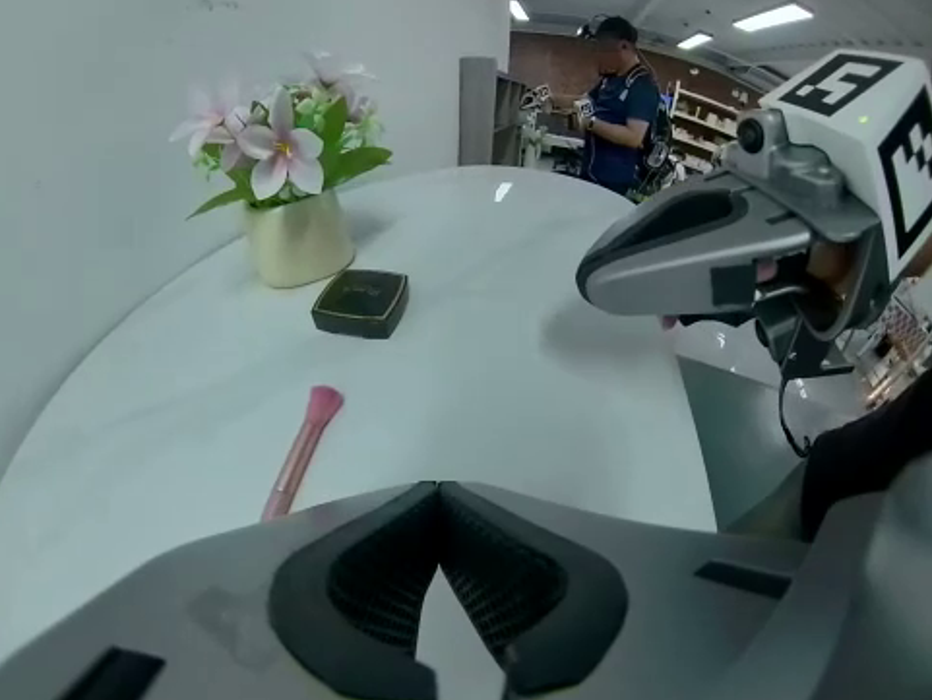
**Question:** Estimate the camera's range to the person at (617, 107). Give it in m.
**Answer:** 1.126 meters

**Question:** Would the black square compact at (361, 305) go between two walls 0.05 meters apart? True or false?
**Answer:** false

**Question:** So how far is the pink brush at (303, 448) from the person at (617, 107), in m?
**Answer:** 1.925 meters

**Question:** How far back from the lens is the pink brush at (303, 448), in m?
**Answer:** 0.151 meters

